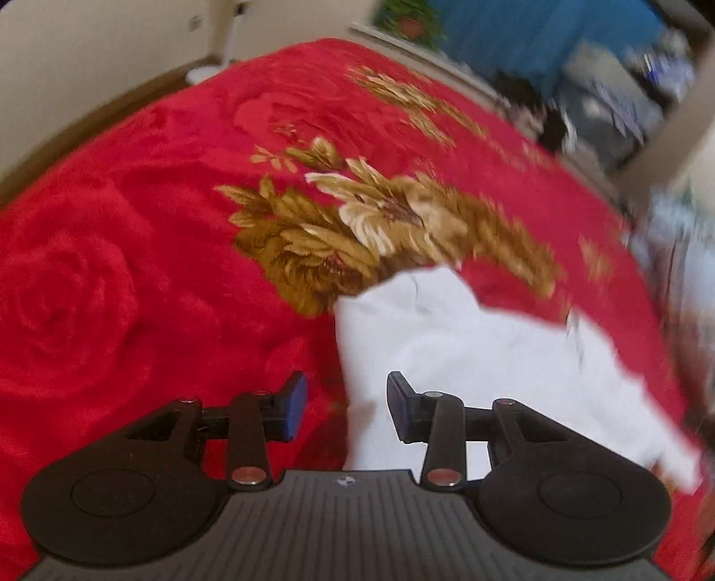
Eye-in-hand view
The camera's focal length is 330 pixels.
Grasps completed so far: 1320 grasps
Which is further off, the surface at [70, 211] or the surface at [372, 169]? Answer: Probably the surface at [372, 169].
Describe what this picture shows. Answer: A black two-jawed gripper is in front of a crumpled white cloth lying on a red blanket with a gold and brown floral pattern.
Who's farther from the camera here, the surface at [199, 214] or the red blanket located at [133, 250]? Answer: The more distant is the surface at [199, 214].
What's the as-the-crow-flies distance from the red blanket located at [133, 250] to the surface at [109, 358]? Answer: Roughly 8.7 centimetres in a straight line.
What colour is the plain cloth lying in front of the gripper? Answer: The plain cloth is white.
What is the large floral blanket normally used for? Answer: Keeping warm in bed
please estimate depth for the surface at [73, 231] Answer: Estimated at 19.0 centimetres.
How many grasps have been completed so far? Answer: 1320 grasps
